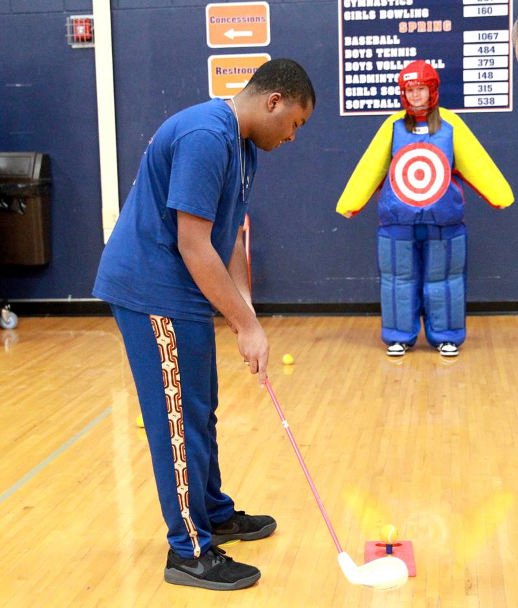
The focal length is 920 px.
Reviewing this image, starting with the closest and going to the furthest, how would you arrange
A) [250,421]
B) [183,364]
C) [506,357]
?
[183,364], [250,421], [506,357]

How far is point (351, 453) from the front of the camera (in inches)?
135

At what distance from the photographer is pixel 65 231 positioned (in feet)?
21.0

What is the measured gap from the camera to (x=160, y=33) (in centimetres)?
609

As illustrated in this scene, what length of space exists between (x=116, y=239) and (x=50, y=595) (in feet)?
3.09

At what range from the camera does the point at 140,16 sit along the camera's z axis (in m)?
6.09

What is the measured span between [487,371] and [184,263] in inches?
108

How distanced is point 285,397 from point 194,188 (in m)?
2.29

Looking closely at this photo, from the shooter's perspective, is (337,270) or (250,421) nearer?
(250,421)

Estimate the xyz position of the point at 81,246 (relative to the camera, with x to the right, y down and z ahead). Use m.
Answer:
(-1.24, -0.40, 6.41)

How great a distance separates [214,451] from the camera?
258 centimetres

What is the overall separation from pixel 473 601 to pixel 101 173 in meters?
4.59

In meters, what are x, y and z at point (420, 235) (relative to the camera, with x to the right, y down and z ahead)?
(0.88, -0.37, 4.98)

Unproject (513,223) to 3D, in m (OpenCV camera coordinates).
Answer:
(1.66, -0.53, 5.98)

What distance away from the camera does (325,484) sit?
10.2 feet

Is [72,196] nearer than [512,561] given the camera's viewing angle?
No

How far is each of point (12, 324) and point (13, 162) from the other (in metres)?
1.08

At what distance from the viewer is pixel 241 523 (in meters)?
2.69

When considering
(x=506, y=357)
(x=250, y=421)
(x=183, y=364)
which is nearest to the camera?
(x=183, y=364)

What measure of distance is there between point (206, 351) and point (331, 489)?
97cm

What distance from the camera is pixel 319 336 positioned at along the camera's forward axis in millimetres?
5594

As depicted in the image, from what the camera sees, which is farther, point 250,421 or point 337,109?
point 337,109

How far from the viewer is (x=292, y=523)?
280cm
